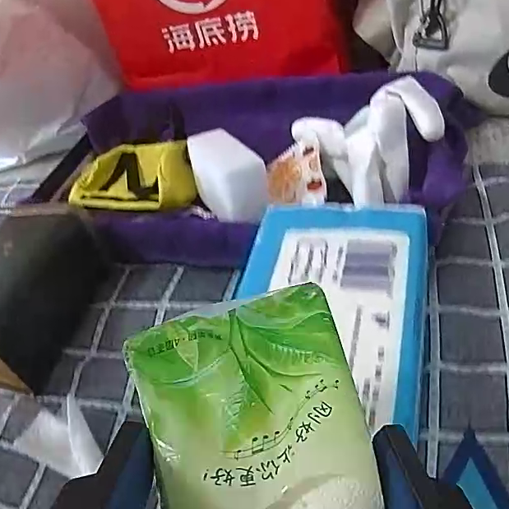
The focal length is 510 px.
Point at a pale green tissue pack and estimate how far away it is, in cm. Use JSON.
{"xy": [266, 462], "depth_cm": 10.5}
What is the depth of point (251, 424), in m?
0.110
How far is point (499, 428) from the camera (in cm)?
22.6
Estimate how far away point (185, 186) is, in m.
0.377
